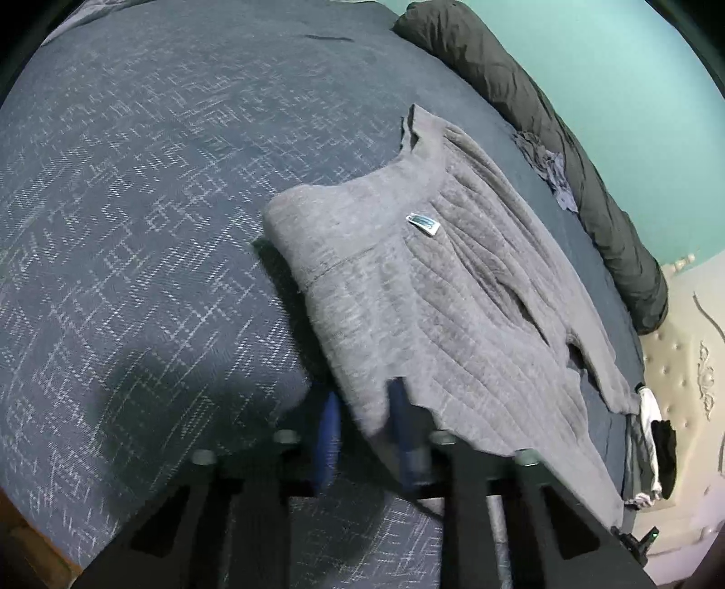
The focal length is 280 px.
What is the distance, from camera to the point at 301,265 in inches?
4.51

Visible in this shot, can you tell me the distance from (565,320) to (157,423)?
1.273 feet

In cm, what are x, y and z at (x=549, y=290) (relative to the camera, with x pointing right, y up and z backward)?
(21.9, 2.2, -27.4)

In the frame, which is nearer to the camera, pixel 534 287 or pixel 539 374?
pixel 539 374

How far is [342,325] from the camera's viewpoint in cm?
11.3

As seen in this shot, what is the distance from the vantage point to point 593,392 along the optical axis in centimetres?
36.1

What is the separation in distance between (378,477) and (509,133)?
0.863 meters

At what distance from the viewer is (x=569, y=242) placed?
541mm

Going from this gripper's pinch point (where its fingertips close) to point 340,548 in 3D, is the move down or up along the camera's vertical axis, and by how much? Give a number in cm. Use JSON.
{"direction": "down", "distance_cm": 7.8}

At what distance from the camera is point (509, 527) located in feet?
0.163

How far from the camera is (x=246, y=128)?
14.0 cm

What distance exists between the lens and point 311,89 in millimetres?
193

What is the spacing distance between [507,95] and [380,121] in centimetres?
72.1

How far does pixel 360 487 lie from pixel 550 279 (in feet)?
1.047

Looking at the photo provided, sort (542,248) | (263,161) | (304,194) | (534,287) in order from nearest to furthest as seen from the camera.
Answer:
(304,194) → (263,161) → (534,287) → (542,248)

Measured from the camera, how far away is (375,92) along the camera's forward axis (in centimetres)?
25.9

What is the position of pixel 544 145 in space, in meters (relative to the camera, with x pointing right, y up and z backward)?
(0.583, 0.524, -0.638)

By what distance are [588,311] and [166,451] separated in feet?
1.905

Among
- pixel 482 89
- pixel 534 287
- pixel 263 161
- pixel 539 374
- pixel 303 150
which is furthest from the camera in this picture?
pixel 482 89

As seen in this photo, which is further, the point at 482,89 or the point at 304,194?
the point at 482,89

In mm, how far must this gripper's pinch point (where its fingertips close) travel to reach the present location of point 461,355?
65

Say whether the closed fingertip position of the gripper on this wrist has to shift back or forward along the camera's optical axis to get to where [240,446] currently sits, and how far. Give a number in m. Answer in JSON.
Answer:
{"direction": "back", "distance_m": 0.037}

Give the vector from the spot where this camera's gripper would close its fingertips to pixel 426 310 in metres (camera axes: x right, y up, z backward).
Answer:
(0.037, 0.034, -0.025)

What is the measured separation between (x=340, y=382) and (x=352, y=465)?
42 mm

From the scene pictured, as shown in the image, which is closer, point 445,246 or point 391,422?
point 391,422

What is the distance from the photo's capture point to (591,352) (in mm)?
335

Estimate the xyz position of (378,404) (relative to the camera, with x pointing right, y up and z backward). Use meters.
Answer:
(0.006, -0.038, -0.108)
